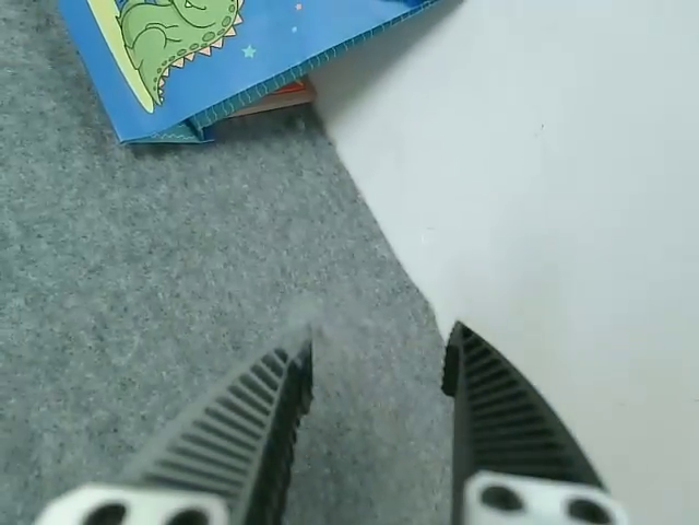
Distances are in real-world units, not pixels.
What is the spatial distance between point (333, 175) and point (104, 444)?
0.971ft

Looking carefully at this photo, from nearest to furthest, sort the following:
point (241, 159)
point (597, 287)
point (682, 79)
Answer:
point (682, 79) → point (597, 287) → point (241, 159)

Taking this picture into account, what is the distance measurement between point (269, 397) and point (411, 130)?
36.7 cm

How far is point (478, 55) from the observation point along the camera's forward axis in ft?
1.209

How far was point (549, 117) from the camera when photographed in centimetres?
35.3

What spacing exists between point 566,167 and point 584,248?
0.062m

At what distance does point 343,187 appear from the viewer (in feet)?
1.573

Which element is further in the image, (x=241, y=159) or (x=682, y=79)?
(x=241, y=159)

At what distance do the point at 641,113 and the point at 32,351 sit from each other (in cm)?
40.2

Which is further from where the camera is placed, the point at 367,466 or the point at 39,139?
the point at 367,466

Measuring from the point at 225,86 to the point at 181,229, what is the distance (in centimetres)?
10.8

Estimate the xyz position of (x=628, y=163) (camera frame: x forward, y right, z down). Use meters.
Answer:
(0.331, 0.187, -0.067)

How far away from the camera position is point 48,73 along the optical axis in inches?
13.86

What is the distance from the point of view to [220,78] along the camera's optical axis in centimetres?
34.7

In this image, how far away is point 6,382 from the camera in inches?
10.94

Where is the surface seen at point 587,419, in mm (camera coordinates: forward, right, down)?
(420, 203, 132)

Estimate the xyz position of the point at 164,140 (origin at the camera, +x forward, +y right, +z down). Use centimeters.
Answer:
(37.2, -13.8, -9.2)

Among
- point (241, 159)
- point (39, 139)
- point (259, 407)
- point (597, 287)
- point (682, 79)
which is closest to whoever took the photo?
point (259, 407)

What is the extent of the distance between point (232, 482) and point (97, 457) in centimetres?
25.9

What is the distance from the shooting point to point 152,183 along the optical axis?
1.208 ft

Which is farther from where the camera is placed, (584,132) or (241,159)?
(241,159)

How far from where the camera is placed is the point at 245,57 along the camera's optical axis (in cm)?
34.8

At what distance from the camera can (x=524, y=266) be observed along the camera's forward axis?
0.407 m
